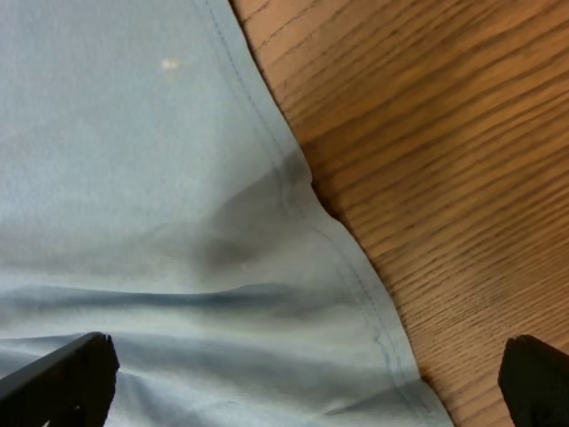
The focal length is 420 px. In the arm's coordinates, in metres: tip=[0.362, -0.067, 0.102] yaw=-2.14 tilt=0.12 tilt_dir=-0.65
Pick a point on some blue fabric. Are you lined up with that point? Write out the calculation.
Blue fabric: at (114, 214)
Where the gripper would land: (307, 206)
Offset right in the picture ≈ -0.096 m
Offset up in the picture ≈ -0.004 m
Picture right, in the arm's axes = (cos(yaw), sin(yaw)) = (cos(-2.14), sin(-2.14)) = (-0.539, -0.842)
Picture up, in the arm's axes = (-sin(yaw), cos(yaw)) = (0.842, -0.539)
Move = offset right × picture right + offset up × picture up = -0.096 × (-0.539, -0.842) + (-0.004) × (0.842, -0.539) = (0.048, 0.083) m
Goal = tip + move = (0.362, -0.067) + (0.048, 0.083) = (0.410, 0.016) m
Length of the move = √(0.048² + 0.083²) = 0.096 m
Lined up (within 0.02 m)? 0.096 ≥ 0.02, so no
